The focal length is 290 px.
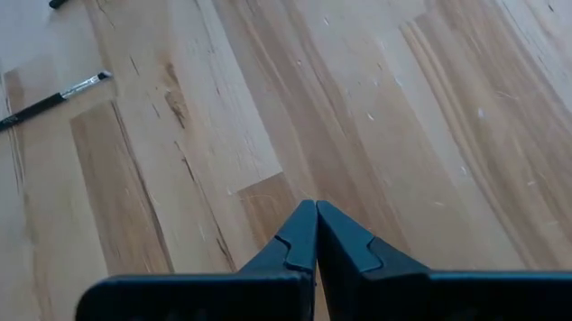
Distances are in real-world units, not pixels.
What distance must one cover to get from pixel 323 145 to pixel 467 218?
3.76 inches

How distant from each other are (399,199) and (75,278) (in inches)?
8.81

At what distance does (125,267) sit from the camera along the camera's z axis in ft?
0.651

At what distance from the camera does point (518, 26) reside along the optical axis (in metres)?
0.181

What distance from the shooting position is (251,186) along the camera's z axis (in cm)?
19.3

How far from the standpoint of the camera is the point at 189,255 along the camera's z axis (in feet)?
0.631

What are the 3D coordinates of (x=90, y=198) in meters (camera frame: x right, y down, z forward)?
(-0.140, 0.027, 0.210)

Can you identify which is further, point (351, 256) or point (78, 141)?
point (78, 141)

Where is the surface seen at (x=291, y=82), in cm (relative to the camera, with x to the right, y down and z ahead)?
(0.4, -5.3, 19.9)

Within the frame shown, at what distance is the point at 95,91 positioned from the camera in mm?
223

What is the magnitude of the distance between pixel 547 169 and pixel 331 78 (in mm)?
138

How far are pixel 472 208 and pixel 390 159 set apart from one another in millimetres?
55

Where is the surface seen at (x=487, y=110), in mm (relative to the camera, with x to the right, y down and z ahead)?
(124, -31, 176)

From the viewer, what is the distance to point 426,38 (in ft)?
0.619

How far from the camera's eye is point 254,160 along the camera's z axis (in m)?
0.195

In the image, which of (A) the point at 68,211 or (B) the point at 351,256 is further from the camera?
(A) the point at 68,211

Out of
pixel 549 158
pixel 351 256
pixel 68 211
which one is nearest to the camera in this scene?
pixel 351 256

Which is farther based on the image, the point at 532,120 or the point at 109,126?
the point at 109,126

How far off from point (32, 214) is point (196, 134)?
0.447 feet

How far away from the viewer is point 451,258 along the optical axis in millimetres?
167

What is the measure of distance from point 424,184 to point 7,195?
296mm

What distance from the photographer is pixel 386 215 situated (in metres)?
0.176

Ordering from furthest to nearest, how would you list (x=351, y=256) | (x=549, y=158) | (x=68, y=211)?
(x=68, y=211)
(x=549, y=158)
(x=351, y=256)
